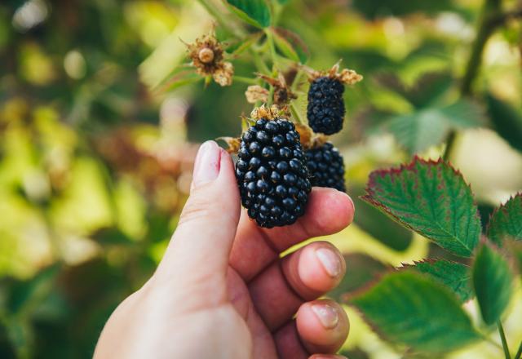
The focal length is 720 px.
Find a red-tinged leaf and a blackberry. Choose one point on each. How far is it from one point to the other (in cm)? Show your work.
Red-tinged leaf: pixel (428, 202), depth ≈ 23.1 cm
Blackberry: pixel (272, 173), depth ≈ 23.3 cm
Gap across the image ≈ 5.1 cm
Depth gap = 23.3 - 23.1 = 0.2 cm
Distance = √(gap across the image² + depth gap²) = √(5.1² + 0.2²) = 5.1 cm
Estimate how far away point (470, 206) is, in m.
0.224
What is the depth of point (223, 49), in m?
0.251
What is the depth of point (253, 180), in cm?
23.7
